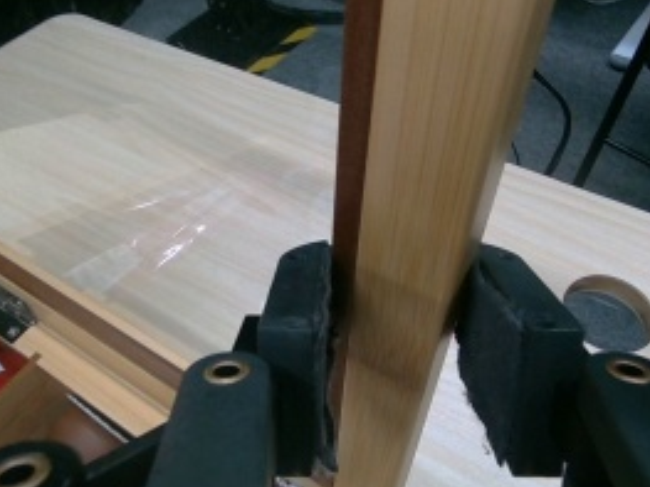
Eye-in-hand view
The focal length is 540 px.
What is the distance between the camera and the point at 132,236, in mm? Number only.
352

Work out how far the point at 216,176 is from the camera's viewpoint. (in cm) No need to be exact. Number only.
38

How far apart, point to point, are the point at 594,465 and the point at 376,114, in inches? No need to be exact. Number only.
2

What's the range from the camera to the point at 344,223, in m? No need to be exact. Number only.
0.09

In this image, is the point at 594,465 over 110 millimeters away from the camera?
no

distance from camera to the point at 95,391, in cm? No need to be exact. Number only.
21

